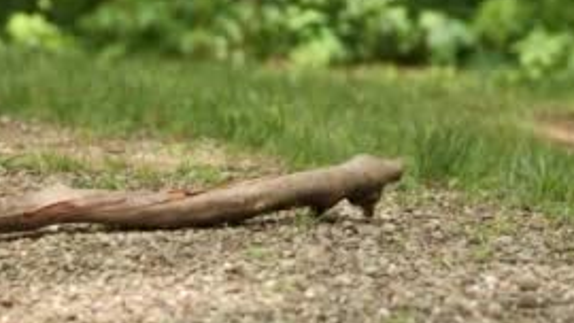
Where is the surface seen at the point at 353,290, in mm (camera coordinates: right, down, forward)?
(130, 251, 3455)

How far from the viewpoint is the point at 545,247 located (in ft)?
13.2

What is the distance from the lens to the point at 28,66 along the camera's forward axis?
28.7 ft

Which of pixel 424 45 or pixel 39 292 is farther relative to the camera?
pixel 424 45

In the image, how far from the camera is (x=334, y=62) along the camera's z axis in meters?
11.3

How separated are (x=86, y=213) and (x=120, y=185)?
33.0 inches

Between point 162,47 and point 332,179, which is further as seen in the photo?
point 162,47

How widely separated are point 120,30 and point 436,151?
613 cm

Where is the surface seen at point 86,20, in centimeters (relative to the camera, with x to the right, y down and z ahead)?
(-132, -93, 1154)

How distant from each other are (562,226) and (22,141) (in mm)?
2209

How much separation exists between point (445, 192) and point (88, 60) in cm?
504

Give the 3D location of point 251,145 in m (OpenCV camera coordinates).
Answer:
(-0.12, -0.05, 5.92)

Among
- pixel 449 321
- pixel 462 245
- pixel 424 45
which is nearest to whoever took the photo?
pixel 449 321

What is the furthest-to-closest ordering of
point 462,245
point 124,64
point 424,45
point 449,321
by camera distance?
point 424,45 → point 124,64 → point 462,245 → point 449,321

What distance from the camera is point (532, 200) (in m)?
4.91

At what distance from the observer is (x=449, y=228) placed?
4.22 meters

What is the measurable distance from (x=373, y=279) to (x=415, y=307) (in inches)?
8.4

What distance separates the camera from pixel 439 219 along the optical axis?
14.3 feet

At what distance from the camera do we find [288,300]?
11.1 feet

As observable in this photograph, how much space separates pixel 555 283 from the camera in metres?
3.62

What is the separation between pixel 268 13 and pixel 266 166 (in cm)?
588

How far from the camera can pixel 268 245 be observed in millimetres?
3832
